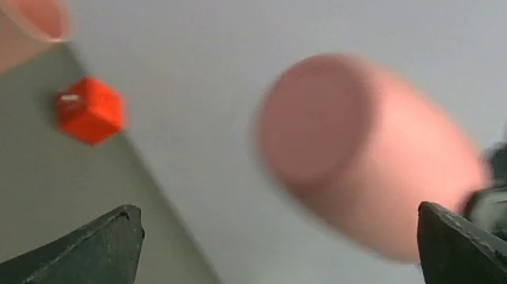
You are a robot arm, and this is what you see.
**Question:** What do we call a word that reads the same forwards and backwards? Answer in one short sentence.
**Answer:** It is called a palindrome.

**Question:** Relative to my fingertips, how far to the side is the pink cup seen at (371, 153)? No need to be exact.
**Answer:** 3 centimeters to the right

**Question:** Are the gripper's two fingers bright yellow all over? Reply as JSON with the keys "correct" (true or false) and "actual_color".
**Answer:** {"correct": false, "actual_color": "black"}

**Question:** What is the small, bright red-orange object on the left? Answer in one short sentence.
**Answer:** It is a small cube-shaped block.

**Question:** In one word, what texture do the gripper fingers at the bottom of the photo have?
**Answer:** Ridged

